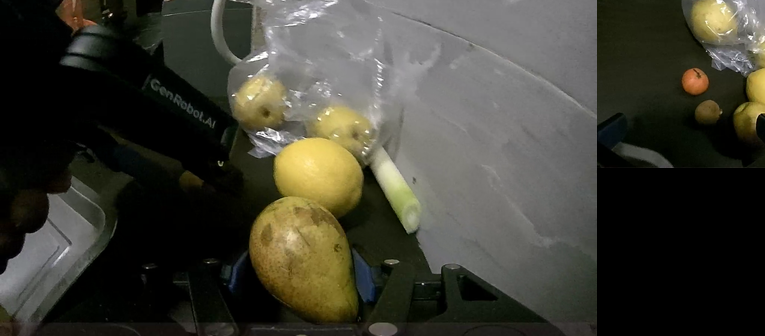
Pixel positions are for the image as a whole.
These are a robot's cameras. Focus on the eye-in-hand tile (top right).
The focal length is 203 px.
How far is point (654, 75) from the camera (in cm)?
22.6
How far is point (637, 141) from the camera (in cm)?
18.2
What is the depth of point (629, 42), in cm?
23.6
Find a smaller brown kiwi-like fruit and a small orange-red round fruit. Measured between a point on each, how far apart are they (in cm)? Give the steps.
Smaller brown kiwi-like fruit: pixel (708, 111), depth: about 20.2 cm
Small orange-red round fruit: pixel (695, 81), depth: about 21.6 cm
Gap across the image: about 3.2 cm
Depth gap = 21.6 - 20.2 = 1.4 cm
Distance = sqrt(gap across the image^2 + depth gap^2) = sqrt(3.2^2 + 1.4^2) = 3.5 cm
